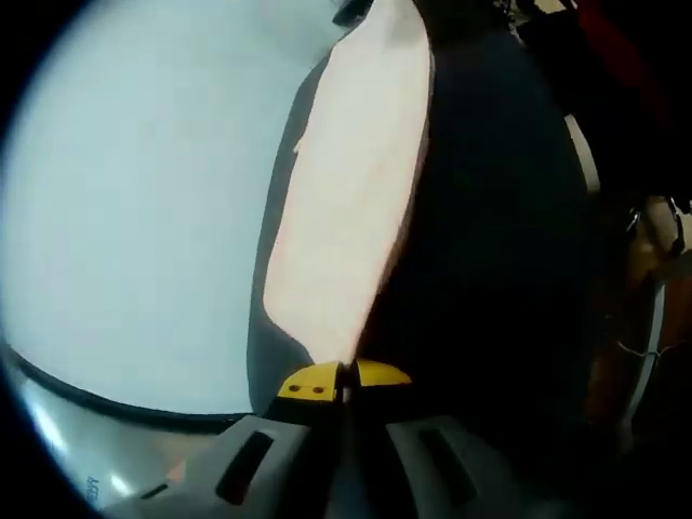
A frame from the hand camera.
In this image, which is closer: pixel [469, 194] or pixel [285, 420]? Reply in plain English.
That's pixel [285, 420].
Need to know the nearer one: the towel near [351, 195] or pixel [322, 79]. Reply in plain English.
The towel near [351, 195] is in front.
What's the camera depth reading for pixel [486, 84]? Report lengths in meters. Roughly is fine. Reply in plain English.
Approximately 0.12 m.
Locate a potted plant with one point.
I don't see a potted plant.
